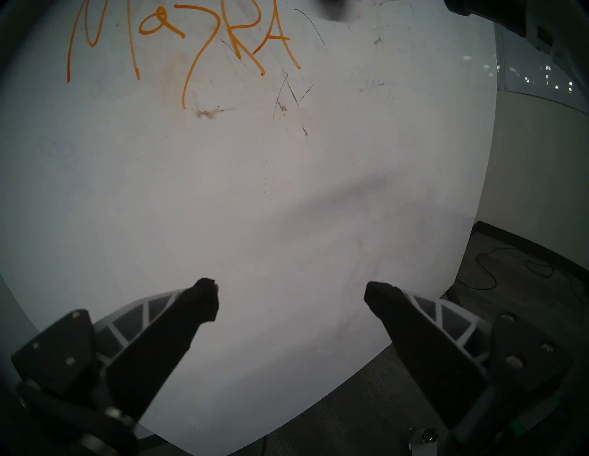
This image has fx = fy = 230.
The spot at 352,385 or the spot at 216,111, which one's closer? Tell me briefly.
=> The spot at 216,111, by the look of it.
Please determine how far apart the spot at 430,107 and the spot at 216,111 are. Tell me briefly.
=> About 41.6 cm.
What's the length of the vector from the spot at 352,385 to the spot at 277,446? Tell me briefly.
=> Around 42.2 cm, point to point.
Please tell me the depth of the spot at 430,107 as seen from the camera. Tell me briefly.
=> Maybe 40.4 cm.
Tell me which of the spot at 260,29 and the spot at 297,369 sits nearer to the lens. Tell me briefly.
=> It's the spot at 260,29.
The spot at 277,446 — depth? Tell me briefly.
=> 74.8 cm, roughly.
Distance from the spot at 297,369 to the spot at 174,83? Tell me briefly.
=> roughly 56.1 cm
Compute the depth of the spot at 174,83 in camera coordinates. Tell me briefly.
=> Approximately 18.7 cm.
